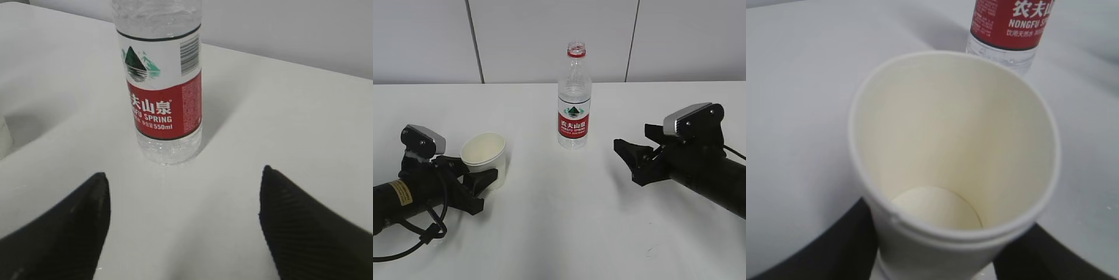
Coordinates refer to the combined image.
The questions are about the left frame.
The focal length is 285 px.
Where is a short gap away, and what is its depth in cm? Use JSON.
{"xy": [183, 198], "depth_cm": 24.7}
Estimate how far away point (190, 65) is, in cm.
22.0
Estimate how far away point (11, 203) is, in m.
0.25
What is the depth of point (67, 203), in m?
0.09
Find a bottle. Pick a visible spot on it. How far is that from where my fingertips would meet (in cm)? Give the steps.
Where the fingertips would meet: pixel (184, 189), depth ≈ 12.1 cm
Bottle: pixel (160, 87), depth ≈ 22.3 cm
Ahead = object depth − fingertip depth = 22.3 − 12.1 = 10.2 cm
Right of the fingertips ≈ -2.0 cm
Down from the fingertips ≈ -5.8 cm
Distance = √(ahead² + right² + down²) = √(10.2² + (-2.0)² + (-5.8)²) = 11.9 cm
